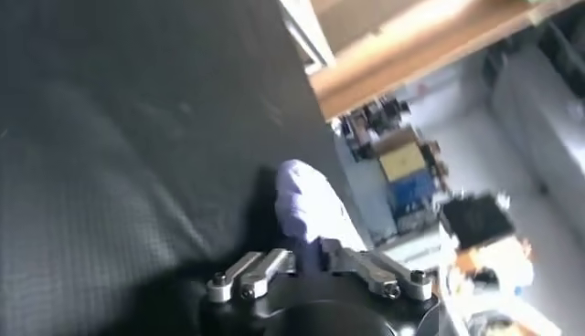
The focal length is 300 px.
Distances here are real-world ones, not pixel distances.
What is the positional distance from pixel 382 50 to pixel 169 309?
2269 millimetres

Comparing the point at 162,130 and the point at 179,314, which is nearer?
the point at 179,314

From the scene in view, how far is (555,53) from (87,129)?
701.3 centimetres

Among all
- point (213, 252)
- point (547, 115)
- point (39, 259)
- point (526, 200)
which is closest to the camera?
point (39, 259)

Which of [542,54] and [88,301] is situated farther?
[542,54]

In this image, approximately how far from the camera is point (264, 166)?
11.34 inches

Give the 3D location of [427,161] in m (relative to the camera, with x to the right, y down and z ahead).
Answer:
(3.025, -0.262, 6.816)

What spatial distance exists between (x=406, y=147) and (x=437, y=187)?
113.4 cm

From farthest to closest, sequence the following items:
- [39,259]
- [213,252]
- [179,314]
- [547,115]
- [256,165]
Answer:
[547,115] → [256,165] → [213,252] → [179,314] → [39,259]

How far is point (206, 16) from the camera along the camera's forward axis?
316mm

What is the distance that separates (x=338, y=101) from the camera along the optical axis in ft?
7.631

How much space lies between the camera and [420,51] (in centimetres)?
224.1

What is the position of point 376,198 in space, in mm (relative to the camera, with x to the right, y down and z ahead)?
(1460, 462, 5366)

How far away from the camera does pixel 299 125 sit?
43.6 cm

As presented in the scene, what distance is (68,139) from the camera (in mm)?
135

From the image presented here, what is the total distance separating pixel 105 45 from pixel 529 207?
755.5cm

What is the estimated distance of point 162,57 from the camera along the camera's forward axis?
221 mm

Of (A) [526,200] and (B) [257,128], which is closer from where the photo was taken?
(B) [257,128]

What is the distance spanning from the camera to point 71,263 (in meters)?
0.115

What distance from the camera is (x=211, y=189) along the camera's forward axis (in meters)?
0.207

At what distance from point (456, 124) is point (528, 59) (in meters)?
1.713

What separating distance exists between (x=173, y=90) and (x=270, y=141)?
12.8 centimetres

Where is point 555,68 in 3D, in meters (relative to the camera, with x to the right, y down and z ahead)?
(4.650, -1.848, 5.303)
